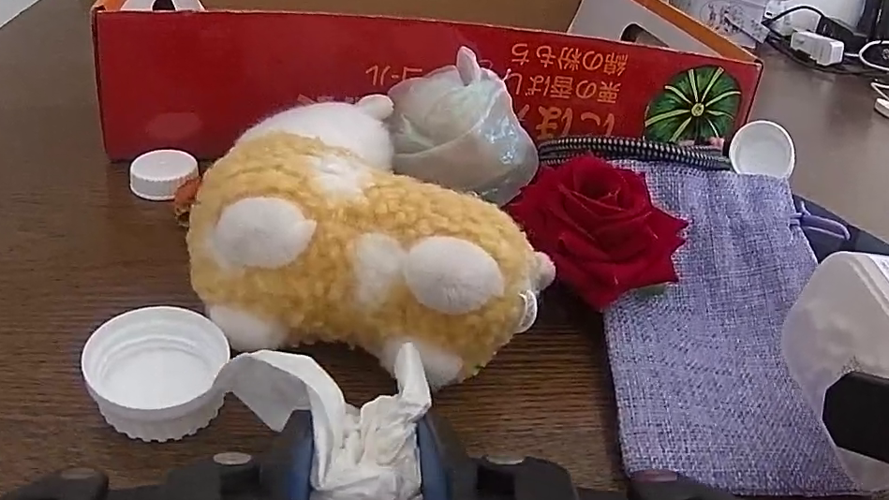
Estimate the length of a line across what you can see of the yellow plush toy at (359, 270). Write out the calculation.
Physical span ≈ 9.5 cm
Opposite edges: (237, 140), (464, 380)
Apparent span = √((464 − 237)² + (380 − 140)²) = 330 px
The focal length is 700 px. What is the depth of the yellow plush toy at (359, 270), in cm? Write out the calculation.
Distance = focal length × physical span ÷ apparent span = 700 × 9.5 ÷ 330 = 20.2 cm
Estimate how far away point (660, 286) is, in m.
0.23
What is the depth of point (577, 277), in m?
0.22
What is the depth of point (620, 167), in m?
0.25
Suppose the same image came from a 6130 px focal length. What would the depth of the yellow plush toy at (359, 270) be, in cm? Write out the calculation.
Distance = focal length × physical span ÷ apparent span = 6130 × 9.5 ÷ 330 = 176.5 cm
